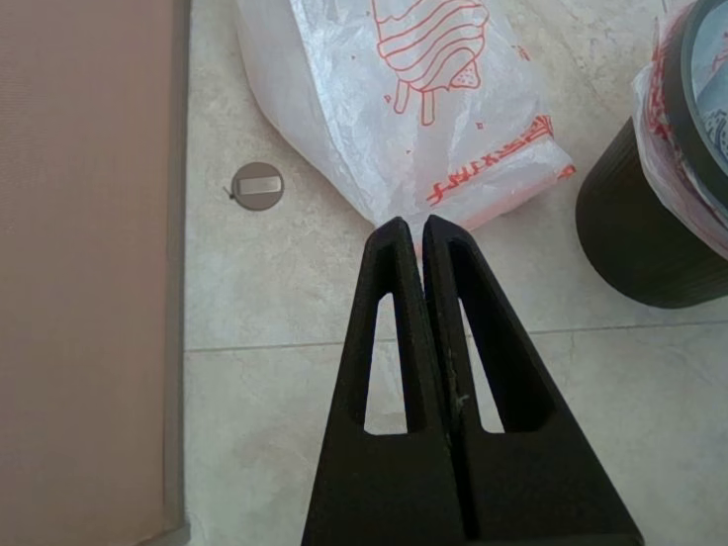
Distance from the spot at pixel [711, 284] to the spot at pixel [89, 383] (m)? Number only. 0.544
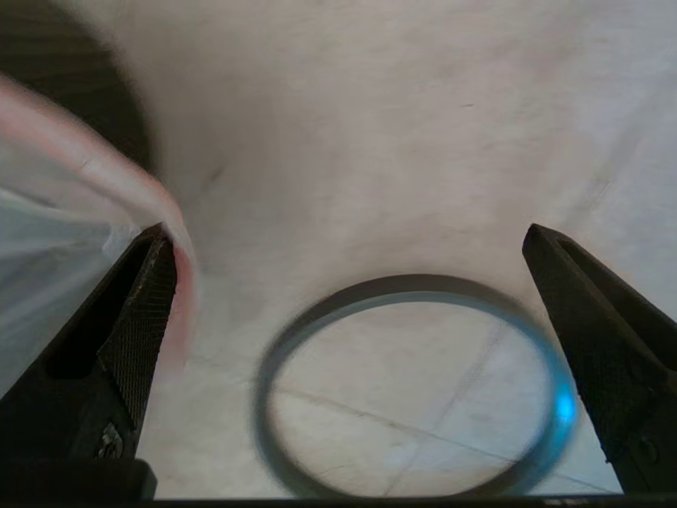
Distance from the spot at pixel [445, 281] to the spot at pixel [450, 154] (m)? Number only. 0.087
